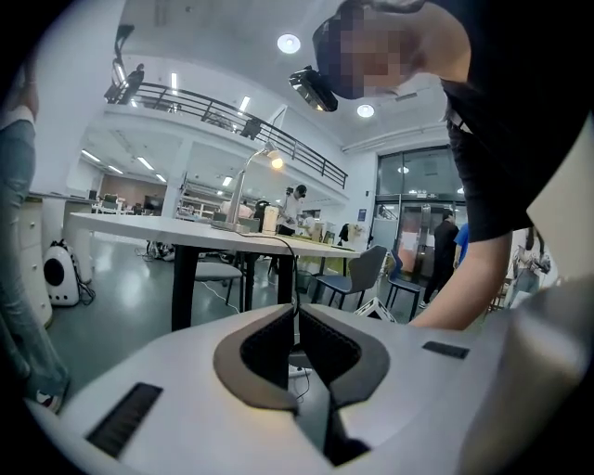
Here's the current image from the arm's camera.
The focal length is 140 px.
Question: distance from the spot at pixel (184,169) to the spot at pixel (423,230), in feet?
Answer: roughly 20.2 ft

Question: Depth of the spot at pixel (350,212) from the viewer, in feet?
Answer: roughly 16.6 ft

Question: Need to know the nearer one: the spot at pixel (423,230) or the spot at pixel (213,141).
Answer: the spot at pixel (213,141)

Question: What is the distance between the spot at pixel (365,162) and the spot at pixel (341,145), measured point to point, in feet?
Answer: roughly 4.2 ft

